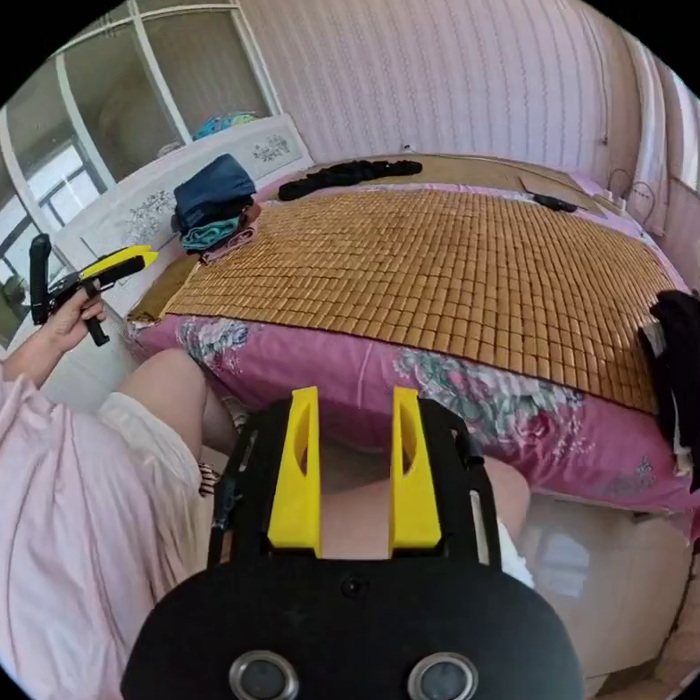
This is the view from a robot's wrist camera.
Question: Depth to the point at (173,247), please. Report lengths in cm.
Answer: 96.5 centimeters.

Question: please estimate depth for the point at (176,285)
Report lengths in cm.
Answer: 75.3 centimeters.

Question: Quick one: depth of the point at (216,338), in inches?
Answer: 19.8 inches.

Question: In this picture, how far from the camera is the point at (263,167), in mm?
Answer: 1349 millimeters.

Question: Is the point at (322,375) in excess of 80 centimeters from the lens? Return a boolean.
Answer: False

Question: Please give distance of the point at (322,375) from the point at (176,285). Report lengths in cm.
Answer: 72.1 centimeters.

